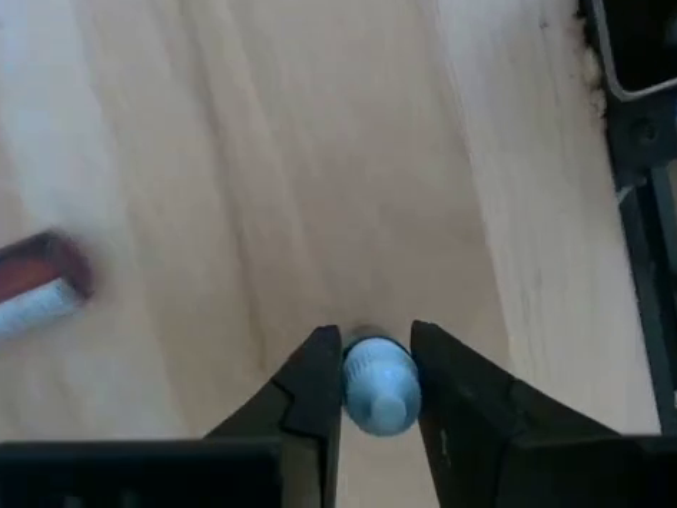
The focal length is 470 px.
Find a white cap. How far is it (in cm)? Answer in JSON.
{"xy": [378, 382], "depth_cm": 8.2}
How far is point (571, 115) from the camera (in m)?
0.133
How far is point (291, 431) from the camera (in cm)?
6.0
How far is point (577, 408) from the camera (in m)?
0.135
